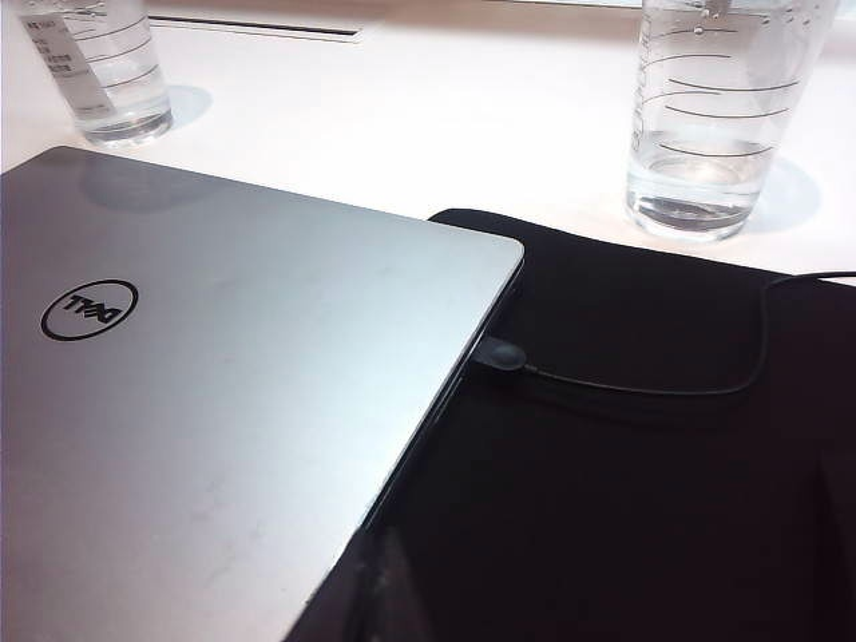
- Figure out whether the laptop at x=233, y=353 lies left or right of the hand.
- Left.
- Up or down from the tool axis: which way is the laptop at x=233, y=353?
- Down.
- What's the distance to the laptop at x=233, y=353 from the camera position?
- 23.9 cm.
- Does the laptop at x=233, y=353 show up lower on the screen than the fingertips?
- No.
